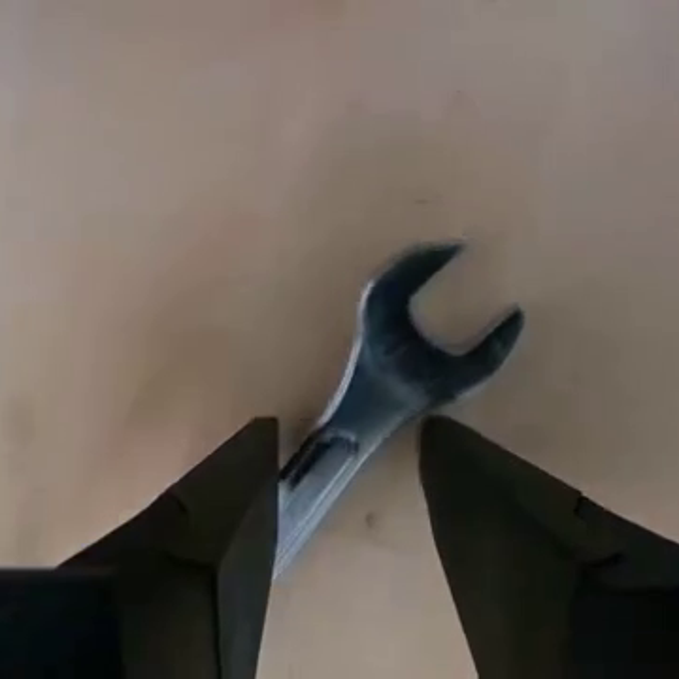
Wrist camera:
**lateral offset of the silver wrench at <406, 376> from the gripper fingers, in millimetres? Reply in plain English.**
That's 7 mm right.

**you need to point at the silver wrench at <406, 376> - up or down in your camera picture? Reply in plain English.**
Shift up.

